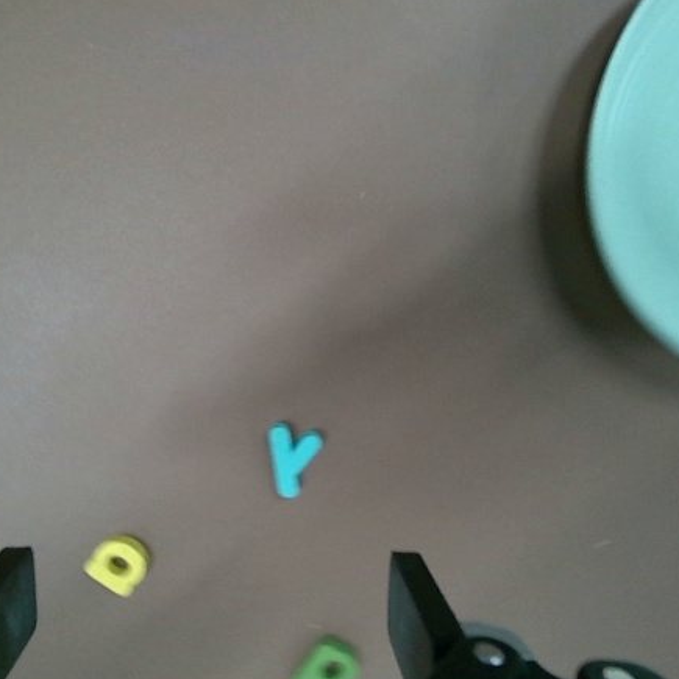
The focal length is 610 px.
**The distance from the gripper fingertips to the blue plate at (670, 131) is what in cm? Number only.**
25

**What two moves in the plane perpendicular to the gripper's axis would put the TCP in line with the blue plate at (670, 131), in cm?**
right: 19 / up: 14

